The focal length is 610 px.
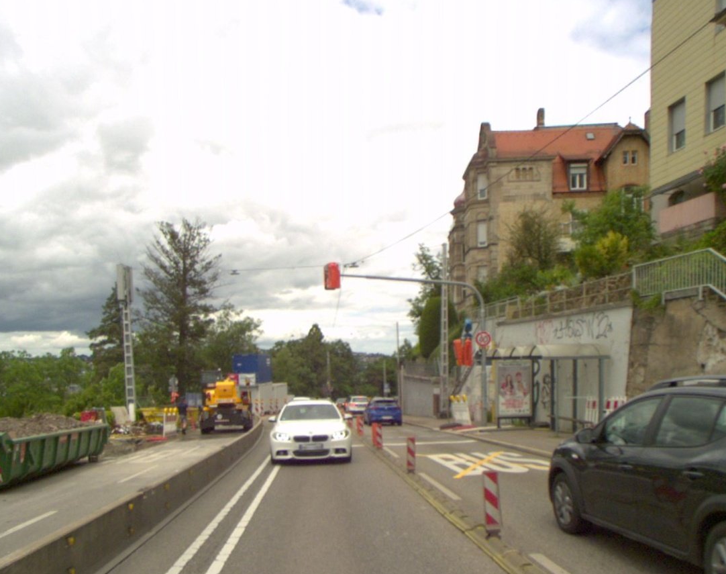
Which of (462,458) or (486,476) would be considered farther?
(462,458)

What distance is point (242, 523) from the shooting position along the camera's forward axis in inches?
297

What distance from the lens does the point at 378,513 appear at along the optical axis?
8.11m

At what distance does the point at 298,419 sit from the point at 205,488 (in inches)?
221

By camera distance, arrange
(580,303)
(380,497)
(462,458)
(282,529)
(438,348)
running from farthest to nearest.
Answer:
(438,348), (580,303), (462,458), (380,497), (282,529)

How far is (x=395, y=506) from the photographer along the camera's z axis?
8.65m

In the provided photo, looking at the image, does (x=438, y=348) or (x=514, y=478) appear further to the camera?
(x=438, y=348)

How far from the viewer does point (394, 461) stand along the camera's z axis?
47.4 feet

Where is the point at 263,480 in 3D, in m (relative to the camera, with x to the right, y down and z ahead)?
(-1.99, 3.78, 11.47)

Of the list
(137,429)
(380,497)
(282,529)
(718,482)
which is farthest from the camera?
(137,429)

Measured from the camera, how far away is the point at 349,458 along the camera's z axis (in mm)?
15087

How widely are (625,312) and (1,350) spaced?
61.9 metres

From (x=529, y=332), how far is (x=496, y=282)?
21.2 metres

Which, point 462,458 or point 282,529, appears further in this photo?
point 462,458

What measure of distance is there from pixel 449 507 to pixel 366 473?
13.9 ft

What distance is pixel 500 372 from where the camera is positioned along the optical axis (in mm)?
21852

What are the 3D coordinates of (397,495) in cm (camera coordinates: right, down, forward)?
(55, 340, 965)

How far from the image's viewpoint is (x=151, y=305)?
49887 mm

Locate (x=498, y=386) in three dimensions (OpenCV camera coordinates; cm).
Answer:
(478, 356, 2177)

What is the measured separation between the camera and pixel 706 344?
47.6 feet

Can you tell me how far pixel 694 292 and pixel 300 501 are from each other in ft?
36.3

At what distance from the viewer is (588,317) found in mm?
19653

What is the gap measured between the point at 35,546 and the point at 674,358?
14.5 metres
